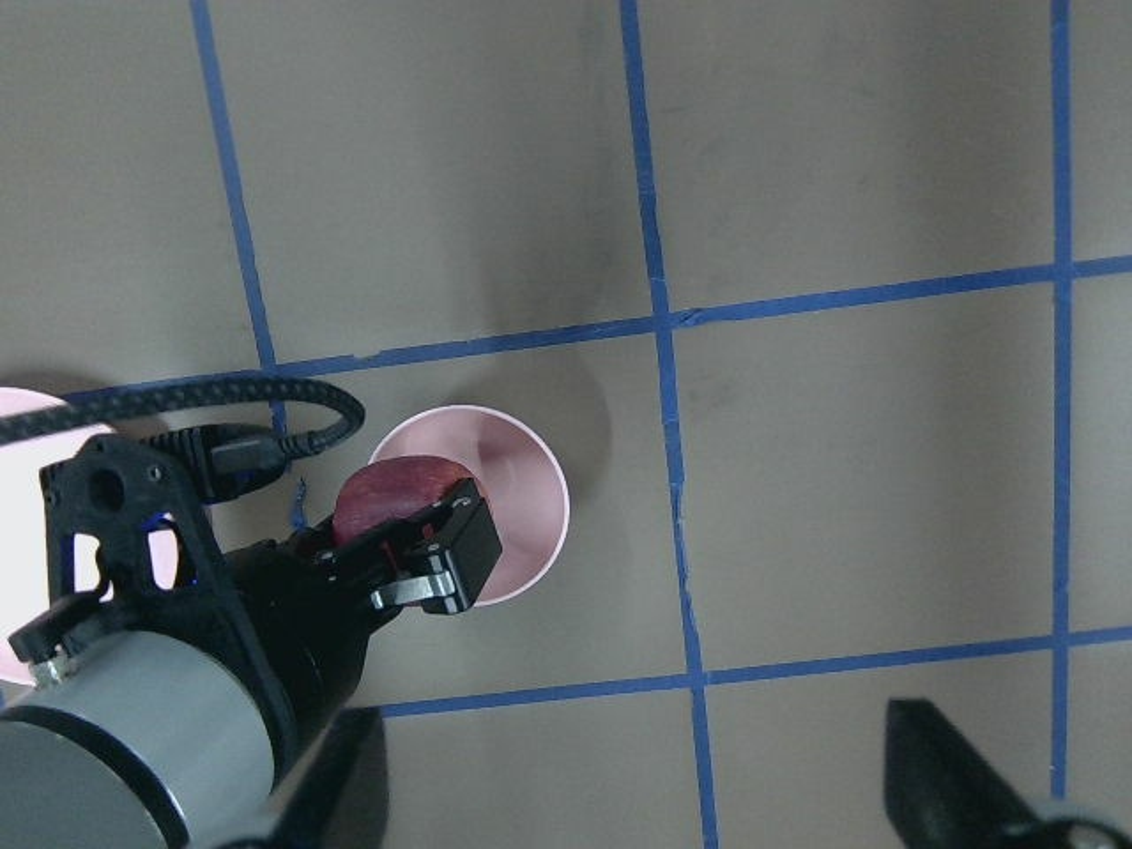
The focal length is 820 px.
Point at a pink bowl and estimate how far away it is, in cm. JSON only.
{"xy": [520, 476], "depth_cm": 51.5}
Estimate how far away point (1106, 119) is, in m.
0.462
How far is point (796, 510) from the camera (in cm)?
51.5
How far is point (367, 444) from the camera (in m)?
0.518
